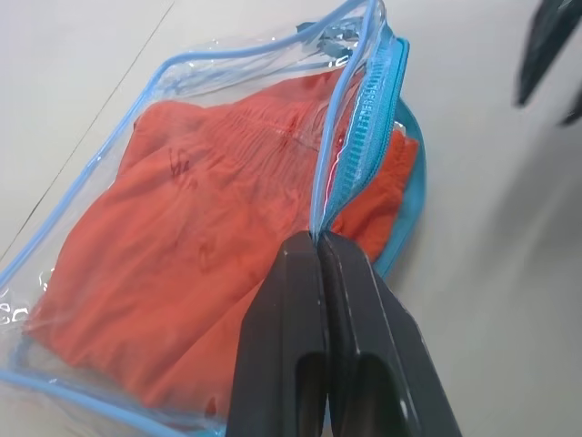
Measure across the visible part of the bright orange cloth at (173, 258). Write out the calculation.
True span ≈ 16.0 cm
Edge pixels: (120, 383), (242, 99)
Span in the image = √((242 − 120)² + (383 − 99)²) = 309 px
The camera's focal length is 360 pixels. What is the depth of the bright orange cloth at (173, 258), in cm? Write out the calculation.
Distance = focal length × true span ÷ span in the image = 360 × 16.0 ÷ 309 = 18.6 cm
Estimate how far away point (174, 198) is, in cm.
19.3
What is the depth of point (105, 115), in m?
0.313
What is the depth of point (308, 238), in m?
0.086
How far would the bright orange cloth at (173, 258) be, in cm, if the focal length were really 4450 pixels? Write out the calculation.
Distance = focal length × true span ÷ span in the image = 4450 × 16.0 ÷ 309 = 230.4 cm
